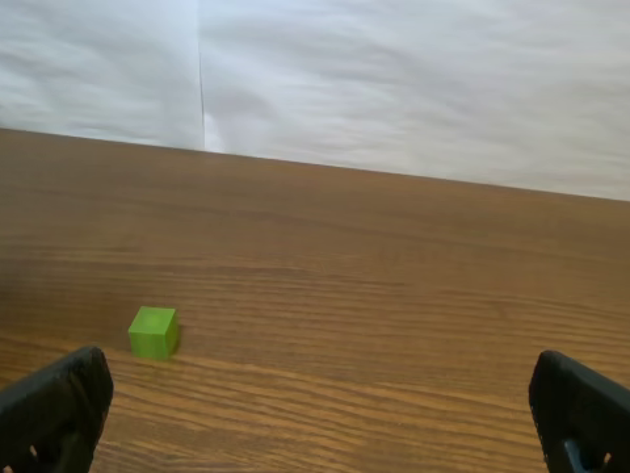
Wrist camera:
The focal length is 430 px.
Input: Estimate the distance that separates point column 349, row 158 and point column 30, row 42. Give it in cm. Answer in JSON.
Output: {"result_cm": 47.0}
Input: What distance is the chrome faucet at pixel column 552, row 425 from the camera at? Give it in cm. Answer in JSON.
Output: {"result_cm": null}
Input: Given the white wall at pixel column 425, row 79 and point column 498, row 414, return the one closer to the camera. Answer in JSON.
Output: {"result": "point column 498, row 414"}
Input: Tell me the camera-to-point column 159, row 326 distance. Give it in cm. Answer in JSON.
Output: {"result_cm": 31.1}
